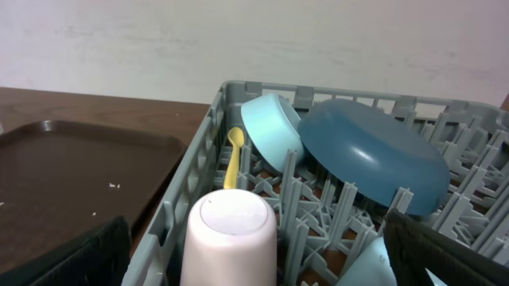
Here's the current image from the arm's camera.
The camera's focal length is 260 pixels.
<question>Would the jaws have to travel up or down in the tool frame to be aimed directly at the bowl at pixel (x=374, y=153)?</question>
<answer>down</answer>
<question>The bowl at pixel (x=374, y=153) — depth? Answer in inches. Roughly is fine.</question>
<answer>11</answer>
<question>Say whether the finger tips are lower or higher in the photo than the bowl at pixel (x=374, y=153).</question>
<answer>lower</answer>
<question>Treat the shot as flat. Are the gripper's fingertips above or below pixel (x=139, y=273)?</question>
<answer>above</answer>
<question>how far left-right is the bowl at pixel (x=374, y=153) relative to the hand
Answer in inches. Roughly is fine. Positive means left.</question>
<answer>-5</answer>
